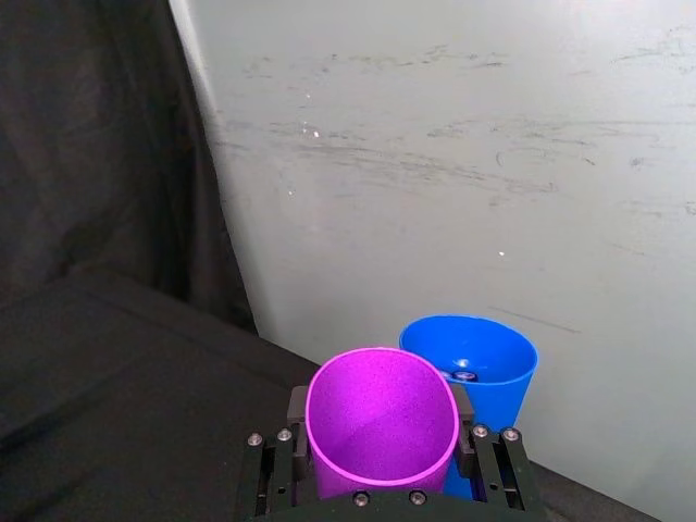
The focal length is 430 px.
- Distance from camera to the purple cup at pixel (381,419): does it exceed 22 cm? Answer yes or no.
- No.
- Hey, which is nearer the camera, the point at (650,298) or the point at (335,198)?
- The point at (650,298).
- Which is the more distant of the point at (307,104) and the point at (101,444)?
- The point at (307,104).
- Give me the depth of the point at (392,222). Give it in cm. Roughly is fine.
- 68 cm.
- From where the camera sits, does the point at (661,231) lie nearer than the point at (151,231)? Answer yes or no.
- Yes.
- Say how far the purple cup at pixel (381,419) is from the point at (151,231). Give it in cm. Roughly is fine.
- 75 cm.
